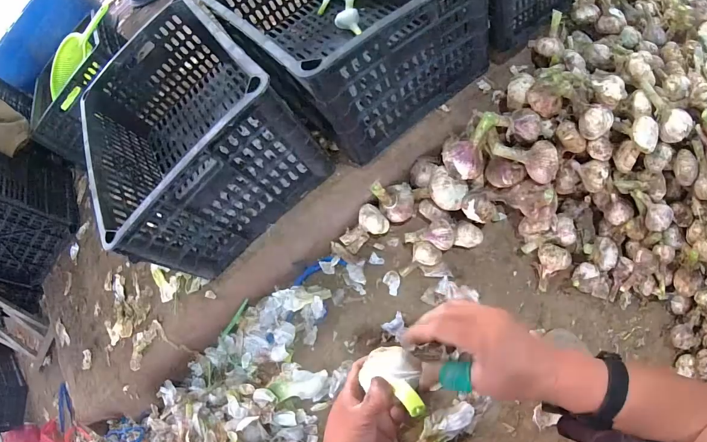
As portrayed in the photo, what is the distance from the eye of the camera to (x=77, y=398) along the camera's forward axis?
626mm

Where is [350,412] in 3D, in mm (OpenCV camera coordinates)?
(-4, 164, 289)

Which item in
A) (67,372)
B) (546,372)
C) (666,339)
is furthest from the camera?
(67,372)

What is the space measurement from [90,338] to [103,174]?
437 millimetres

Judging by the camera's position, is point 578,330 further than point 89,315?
No

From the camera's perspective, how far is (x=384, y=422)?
11.67 inches

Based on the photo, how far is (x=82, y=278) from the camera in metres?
0.730

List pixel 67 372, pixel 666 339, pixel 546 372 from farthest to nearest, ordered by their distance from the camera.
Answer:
pixel 67 372 > pixel 666 339 > pixel 546 372

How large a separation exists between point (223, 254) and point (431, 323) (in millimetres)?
408

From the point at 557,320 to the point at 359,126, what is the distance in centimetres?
44.9

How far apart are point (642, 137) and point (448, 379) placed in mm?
437

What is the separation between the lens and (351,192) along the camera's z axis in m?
0.620

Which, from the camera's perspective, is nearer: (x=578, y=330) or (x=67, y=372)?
(x=578, y=330)

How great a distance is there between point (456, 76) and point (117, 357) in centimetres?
83.8

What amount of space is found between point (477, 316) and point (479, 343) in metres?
0.025

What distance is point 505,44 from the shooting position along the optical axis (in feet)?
1.770

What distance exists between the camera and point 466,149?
543 millimetres

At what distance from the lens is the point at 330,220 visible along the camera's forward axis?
640 mm

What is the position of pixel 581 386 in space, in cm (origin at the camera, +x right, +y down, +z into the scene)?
(18.4, 12.8, 23.5)

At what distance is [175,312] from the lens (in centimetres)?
59.8

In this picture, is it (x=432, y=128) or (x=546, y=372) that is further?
(x=432, y=128)

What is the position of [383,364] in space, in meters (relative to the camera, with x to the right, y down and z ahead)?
(0.025, 0.124, 0.303)

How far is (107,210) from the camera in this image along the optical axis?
1.414ft
